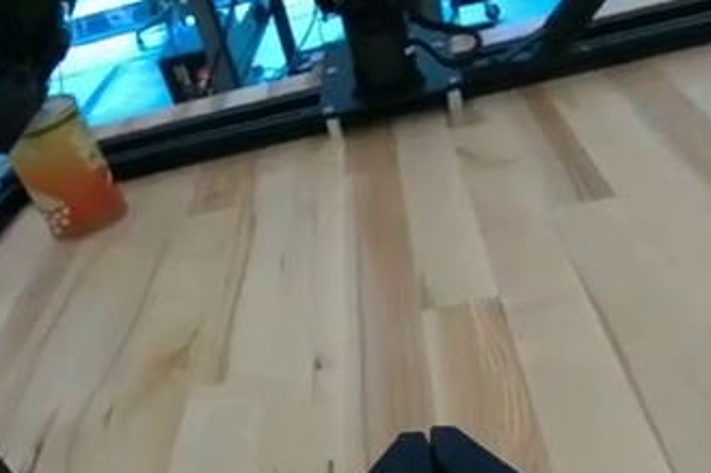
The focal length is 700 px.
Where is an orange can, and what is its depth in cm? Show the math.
Pixel: (65, 169)
Edges: (26, 187), (100, 150)
Size in the image = √((100 − 26)² + (187 − 150)²) = 83 px
Physical size ≈ 6.3 cm
Depth = focal length × physical size / size in the image = 700 × 6.3 / 83 = 53.1 cm
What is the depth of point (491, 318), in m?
0.373
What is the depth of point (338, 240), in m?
0.475
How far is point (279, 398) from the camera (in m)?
0.363
